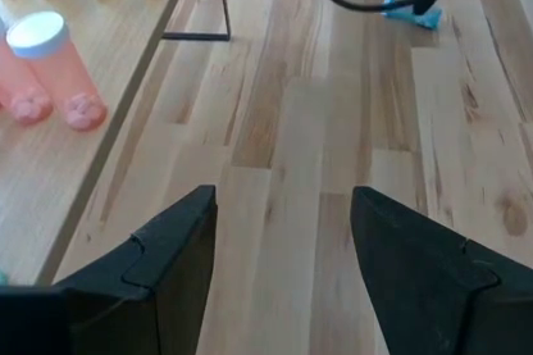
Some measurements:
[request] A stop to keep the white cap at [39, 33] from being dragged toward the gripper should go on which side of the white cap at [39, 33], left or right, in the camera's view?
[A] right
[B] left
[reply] [A]
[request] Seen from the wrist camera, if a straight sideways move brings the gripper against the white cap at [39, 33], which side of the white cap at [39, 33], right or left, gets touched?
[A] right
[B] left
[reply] [A]
